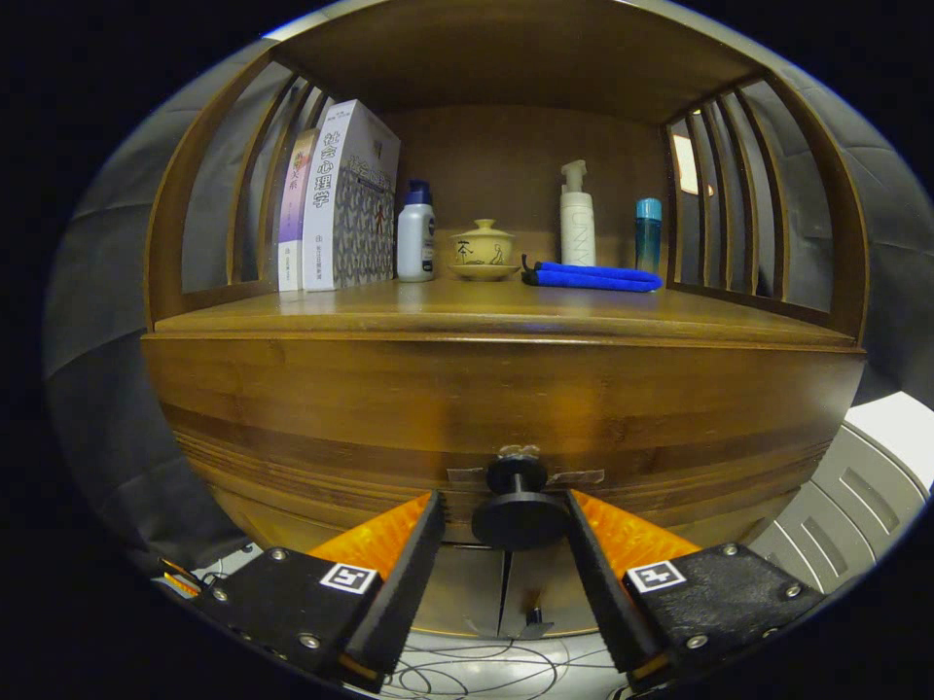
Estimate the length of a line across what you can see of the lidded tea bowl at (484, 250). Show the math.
True size ~ 6.8 cm
Edges: (452, 250), (513, 250)
Apparent size = 513 - 452 = 61 px
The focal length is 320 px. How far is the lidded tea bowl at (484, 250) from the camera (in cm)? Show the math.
Distance from the camera = focal length * true size / apparent size = 320 * 6.8 / 61 = 35.7 cm
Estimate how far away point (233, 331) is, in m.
0.130
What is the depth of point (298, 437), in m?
0.141
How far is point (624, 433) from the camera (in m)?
0.137
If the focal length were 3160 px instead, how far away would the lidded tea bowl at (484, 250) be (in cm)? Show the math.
Distance from the camera = focal length * true size / apparent size = 3160 * 6.8 / 61 = 352.3 cm
